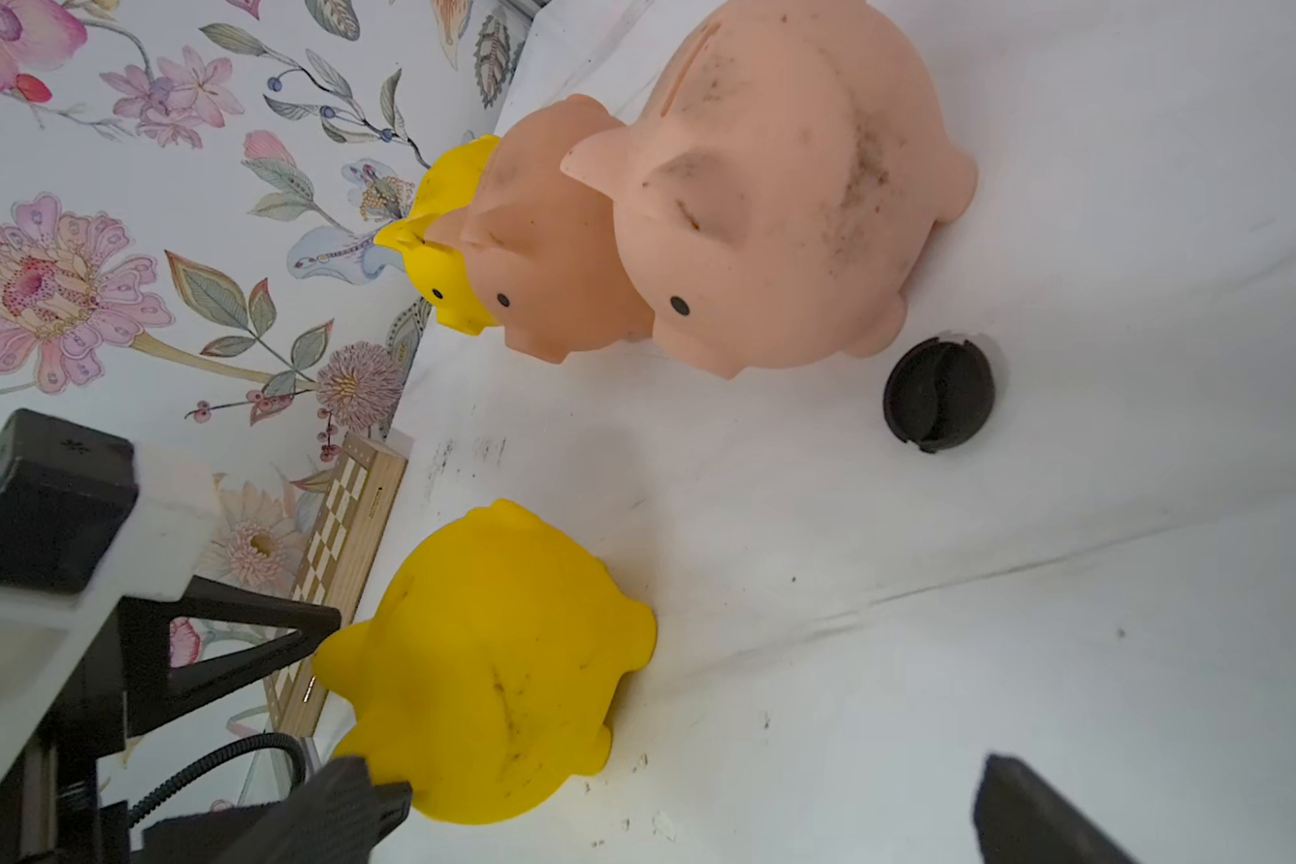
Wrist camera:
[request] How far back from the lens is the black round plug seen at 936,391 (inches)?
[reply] About 8.2 in.
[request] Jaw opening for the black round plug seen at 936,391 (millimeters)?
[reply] Around 35 mm across.
